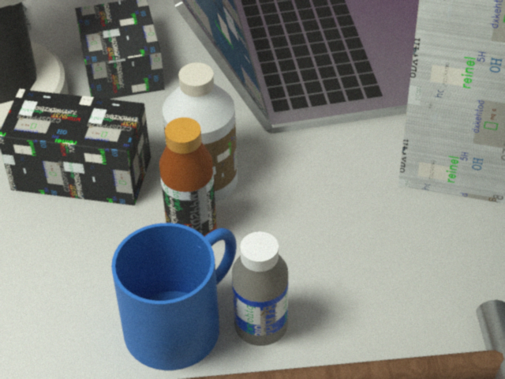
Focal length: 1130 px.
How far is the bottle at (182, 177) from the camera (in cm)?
97.5
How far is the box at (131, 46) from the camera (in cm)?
111.5
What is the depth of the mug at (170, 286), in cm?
93.8
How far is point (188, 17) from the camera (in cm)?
99.2
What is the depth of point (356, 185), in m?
1.073
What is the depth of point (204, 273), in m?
0.945
